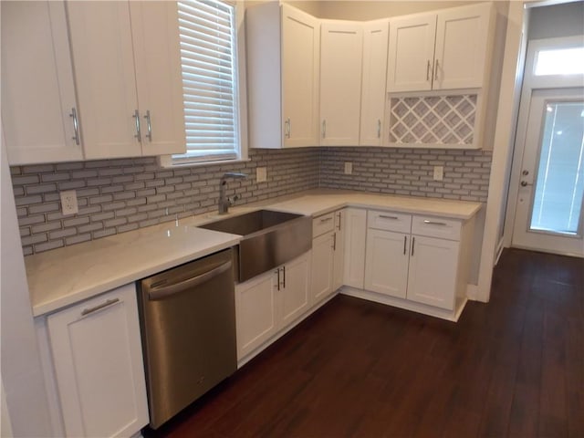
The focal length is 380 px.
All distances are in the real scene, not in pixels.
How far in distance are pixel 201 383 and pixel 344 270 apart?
5.73 ft

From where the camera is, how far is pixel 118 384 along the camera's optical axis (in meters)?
1.63

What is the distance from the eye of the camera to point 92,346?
152cm

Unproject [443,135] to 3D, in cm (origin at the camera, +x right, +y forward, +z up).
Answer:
(127, 318, 70)

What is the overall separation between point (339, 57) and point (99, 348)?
2794 mm

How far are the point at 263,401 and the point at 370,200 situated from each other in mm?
1883

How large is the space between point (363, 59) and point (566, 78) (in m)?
2.51

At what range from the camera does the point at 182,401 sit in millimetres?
1903

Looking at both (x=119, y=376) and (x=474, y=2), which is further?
(x=474, y=2)

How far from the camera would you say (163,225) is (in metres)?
2.41

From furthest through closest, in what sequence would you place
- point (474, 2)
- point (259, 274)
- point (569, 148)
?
point (569, 148) > point (474, 2) > point (259, 274)

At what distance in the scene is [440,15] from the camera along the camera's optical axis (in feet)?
9.32

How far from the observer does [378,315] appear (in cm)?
309

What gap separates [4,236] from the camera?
120cm

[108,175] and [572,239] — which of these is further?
[572,239]

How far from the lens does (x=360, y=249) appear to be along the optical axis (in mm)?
3268

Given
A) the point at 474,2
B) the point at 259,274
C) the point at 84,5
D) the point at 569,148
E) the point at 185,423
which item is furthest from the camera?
the point at 569,148

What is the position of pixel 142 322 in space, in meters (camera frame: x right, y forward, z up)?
(-0.66, 1.68, -0.46)

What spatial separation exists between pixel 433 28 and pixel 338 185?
64.9 inches

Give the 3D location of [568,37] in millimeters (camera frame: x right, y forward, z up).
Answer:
(2908, 3969, 1908)

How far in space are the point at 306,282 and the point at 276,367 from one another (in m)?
0.69

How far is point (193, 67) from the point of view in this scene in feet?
8.32
